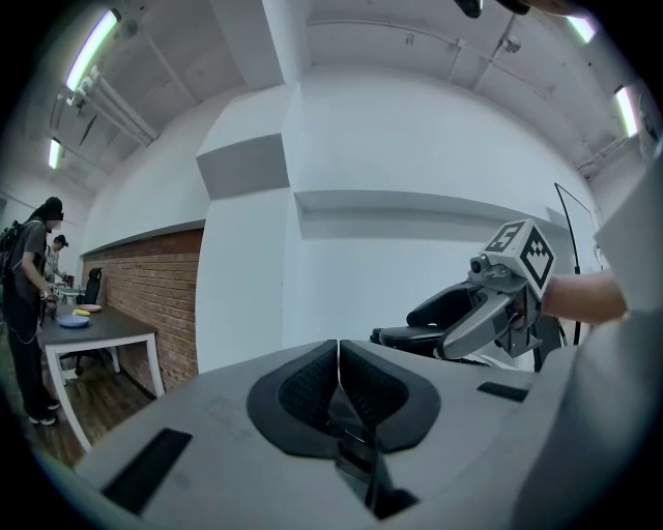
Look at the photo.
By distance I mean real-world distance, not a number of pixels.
The spot at column 254, row 160 lies at a distance from the spot at column 222, row 234 of about 0.31 m.
For the spot at column 382, row 177 versus the spot at column 254, row 160, the deeper object is the spot at column 382, row 177.
By my estimate, the spot at column 390, row 167 is 0.57 m from the camera.
The camera's distance to the spot at column 222, row 234 comes out to 0.53 m.
